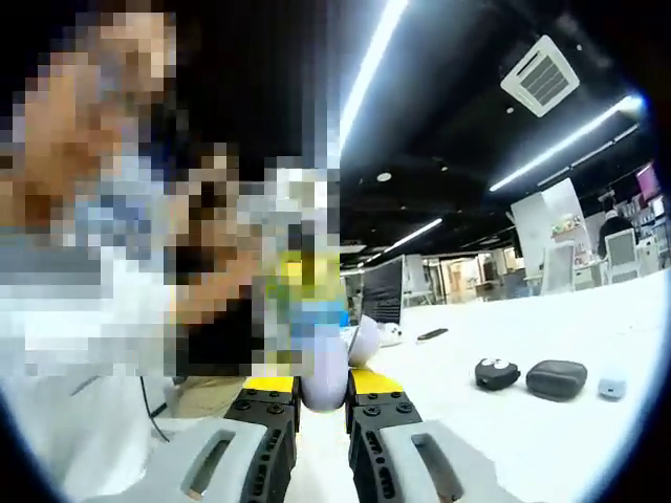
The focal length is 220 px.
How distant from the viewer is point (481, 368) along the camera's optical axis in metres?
0.221

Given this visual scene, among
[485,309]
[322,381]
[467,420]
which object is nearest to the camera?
[322,381]

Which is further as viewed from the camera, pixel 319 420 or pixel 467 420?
pixel 319 420

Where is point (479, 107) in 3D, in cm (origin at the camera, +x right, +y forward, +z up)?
(167.8, 152.1, 173.5)

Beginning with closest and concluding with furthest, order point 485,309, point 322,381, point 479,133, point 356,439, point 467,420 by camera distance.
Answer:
point 356,439 < point 322,381 < point 467,420 < point 485,309 < point 479,133

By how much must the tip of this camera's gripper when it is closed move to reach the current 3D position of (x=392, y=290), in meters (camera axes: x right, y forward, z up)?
(0.207, 0.584, -0.031)

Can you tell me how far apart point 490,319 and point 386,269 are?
427 mm

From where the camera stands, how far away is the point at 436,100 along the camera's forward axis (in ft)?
5.222

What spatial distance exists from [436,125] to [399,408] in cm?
282.8

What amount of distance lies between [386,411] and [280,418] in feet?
0.125

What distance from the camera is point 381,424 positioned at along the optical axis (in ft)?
0.193

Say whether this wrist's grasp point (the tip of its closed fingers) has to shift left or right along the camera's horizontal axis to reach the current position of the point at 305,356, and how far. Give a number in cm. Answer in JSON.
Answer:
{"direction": "left", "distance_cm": 2.0}

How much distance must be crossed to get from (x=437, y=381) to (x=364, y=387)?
27.5 centimetres

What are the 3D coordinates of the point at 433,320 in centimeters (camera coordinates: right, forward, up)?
(44.4, 82.7, -23.0)

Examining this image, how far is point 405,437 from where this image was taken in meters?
0.048

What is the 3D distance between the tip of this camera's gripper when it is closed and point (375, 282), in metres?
0.767

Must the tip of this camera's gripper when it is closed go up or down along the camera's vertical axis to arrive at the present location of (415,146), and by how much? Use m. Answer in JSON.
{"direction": "up", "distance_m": 1.581}

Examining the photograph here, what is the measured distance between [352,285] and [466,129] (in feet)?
13.482

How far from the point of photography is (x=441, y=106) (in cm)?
166.3

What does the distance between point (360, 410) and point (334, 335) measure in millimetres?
36

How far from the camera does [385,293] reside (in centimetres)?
76.6

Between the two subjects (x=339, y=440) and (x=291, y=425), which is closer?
(x=291, y=425)

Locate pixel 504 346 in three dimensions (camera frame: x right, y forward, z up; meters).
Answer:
(0.359, 0.317, -0.164)

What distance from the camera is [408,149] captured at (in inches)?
96.76

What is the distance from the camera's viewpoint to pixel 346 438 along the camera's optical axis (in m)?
0.178

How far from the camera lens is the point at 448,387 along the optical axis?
0.806 feet

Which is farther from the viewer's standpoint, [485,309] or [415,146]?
[415,146]
